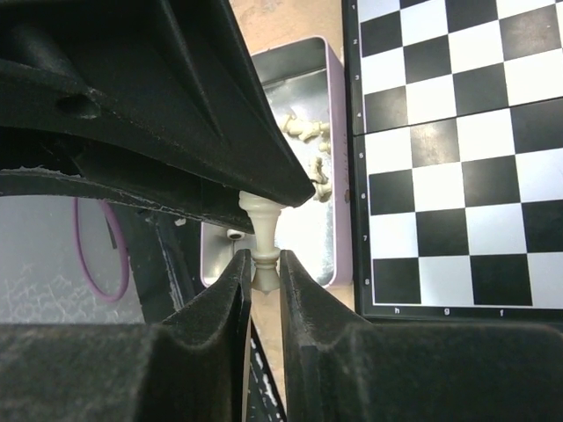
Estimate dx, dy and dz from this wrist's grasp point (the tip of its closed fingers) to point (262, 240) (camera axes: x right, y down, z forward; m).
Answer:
(-0.001, -0.007, -0.008)

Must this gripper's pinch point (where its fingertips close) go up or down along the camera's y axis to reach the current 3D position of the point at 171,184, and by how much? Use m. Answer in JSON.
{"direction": "up", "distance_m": 0.027}

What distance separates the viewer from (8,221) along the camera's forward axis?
517 millimetres

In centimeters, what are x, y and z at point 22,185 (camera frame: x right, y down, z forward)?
(-8.2, -0.8, 11.7)

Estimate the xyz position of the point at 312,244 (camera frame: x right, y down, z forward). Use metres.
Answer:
(0.025, 0.028, 0.312)

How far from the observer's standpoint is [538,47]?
25.0cm

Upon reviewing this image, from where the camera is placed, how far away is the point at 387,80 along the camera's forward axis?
294 mm

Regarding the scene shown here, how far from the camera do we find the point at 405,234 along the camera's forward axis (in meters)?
0.27

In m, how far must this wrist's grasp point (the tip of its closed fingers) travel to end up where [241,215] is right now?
0.02

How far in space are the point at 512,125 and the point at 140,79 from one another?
0.24m

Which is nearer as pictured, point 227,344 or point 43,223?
point 227,344

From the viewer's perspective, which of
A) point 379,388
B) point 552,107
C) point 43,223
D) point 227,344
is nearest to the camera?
point 379,388

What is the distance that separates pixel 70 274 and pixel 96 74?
0.41m

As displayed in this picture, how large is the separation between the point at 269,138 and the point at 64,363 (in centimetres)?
11.1

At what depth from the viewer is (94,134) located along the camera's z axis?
0.328ft

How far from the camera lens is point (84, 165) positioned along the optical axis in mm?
120

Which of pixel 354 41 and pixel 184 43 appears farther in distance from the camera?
pixel 354 41

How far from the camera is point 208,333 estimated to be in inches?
2.73

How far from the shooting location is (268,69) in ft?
1.10

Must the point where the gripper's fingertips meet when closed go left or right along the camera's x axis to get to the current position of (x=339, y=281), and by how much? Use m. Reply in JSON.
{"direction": "right", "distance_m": 0.046}

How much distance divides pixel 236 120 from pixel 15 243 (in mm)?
515

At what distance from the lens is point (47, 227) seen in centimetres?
47.5

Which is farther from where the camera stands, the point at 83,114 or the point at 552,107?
the point at 552,107

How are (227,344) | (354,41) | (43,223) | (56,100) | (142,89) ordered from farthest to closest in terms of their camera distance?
(43,223) > (354,41) > (142,89) > (56,100) > (227,344)

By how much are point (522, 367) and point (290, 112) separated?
0.33 meters

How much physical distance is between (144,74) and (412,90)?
0.736 ft

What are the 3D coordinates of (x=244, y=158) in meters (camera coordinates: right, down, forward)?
(-0.012, -0.017, 0.124)
